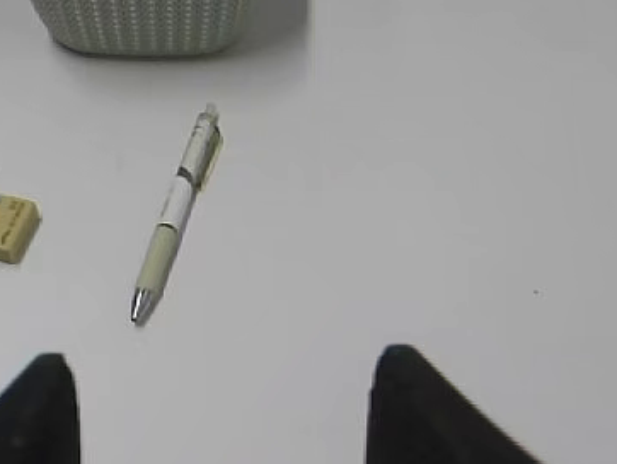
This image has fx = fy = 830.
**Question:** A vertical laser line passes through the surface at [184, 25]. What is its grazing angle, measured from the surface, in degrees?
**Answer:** approx. 7 degrees

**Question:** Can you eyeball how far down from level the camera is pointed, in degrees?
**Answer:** approx. 52 degrees

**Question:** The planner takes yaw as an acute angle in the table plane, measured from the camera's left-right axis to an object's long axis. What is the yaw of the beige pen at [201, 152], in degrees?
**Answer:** approx. 79 degrees

